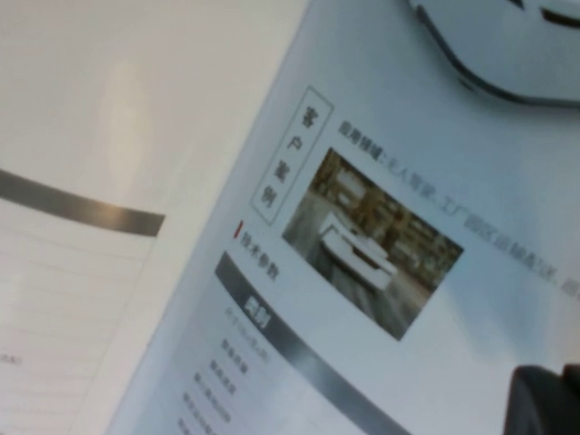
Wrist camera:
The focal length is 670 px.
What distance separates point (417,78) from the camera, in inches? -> 5.6 inches
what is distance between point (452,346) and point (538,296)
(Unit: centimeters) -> 2.2 centimeters
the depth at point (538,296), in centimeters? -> 13.4 centimeters
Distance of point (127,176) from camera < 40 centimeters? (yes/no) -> yes
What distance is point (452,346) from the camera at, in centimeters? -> 14.5 centimeters
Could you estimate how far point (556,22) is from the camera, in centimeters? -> 12.6 centimeters
